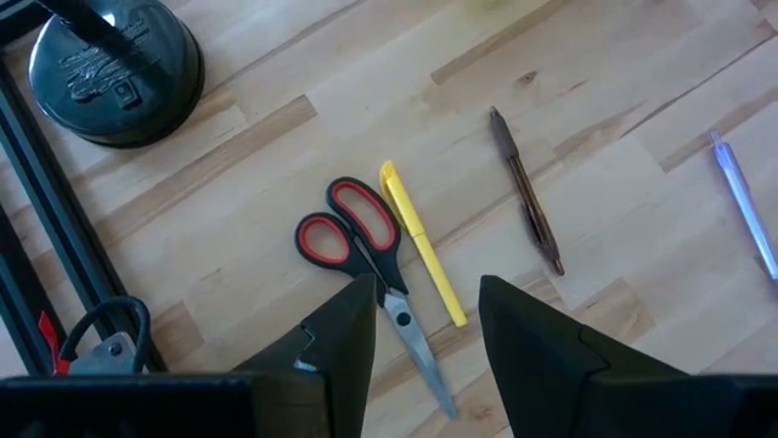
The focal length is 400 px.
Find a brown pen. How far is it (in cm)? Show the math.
Location: (528, 192)
Endpoints: (491, 110), (559, 274)
Apparent span = √((559 - 491)² + (274 - 110)²) = 178 px
True span ≈ 14.0 cm
Depth = focal length · true span / apparent span = 400 · 14.0 / 178 = 31.5 cm
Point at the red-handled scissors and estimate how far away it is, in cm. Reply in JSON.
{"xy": [384, 260], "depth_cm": 29.7}
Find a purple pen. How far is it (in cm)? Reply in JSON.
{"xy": [744, 209], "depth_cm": 30.2}
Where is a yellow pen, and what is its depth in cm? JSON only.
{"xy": [433, 262], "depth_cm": 29.7}
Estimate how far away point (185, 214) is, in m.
0.314
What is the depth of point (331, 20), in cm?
33.8
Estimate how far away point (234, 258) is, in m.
0.308
